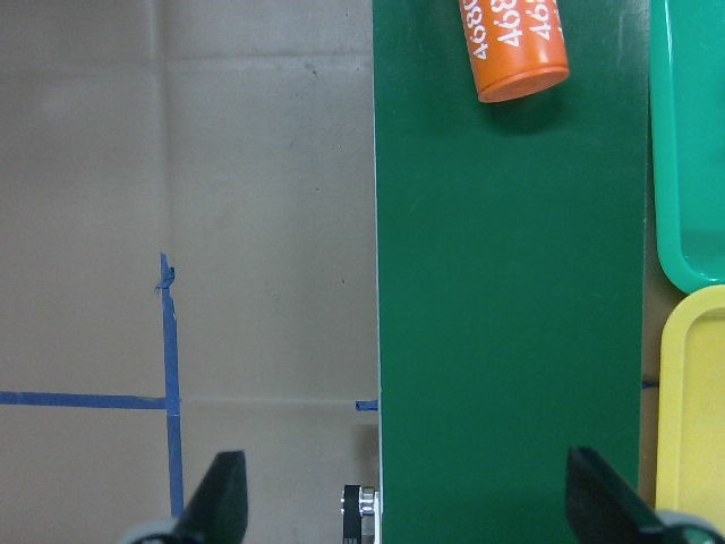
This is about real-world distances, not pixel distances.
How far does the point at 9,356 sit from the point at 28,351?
0.055 ft

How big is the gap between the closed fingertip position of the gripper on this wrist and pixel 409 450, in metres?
0.157

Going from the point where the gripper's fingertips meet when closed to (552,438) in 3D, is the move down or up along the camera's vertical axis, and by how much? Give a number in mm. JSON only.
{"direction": "down", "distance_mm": 38}

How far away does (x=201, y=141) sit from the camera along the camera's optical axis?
37.5cm

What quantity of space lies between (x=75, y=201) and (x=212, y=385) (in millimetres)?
170

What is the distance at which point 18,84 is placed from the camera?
383 mm

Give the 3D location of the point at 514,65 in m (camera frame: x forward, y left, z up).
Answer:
(0.255, -0.071, 0.099)

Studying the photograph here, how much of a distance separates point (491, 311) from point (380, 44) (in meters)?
0.161

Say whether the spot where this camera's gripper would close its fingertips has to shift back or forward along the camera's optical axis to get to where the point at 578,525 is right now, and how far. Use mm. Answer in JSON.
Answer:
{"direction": "back", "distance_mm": 22}

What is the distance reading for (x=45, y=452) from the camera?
406mm

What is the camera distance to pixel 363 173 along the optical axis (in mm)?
368

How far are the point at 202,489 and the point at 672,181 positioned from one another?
324 mm

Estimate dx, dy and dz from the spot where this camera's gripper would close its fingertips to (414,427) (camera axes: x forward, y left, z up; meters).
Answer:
(0.147, -0.015, -0.033)

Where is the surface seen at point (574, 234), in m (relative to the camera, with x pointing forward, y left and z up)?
(0.291, -0.114, 0.019)

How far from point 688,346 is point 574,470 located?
26.9cm

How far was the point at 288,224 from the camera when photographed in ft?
1.232

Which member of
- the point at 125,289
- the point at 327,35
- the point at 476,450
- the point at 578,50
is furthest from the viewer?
the point at 125,289

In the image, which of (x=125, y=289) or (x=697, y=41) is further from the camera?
(x=125, y=289)

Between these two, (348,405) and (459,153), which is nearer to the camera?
(459,153)

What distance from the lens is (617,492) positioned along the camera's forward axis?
0.119 m

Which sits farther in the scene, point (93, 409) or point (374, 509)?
point (93, 409)

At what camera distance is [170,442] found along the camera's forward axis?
0.397 m

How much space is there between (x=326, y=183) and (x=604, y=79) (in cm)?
18.5

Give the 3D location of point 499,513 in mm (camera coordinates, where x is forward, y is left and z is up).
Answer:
(308, -76, -145)

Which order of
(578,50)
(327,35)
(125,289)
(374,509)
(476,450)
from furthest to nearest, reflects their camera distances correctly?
(125,289) → (327,35) → (374,509) → (476,450) → (578,50)

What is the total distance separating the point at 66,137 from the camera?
38.3 centimetres

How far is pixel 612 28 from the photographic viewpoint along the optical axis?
0.279 m
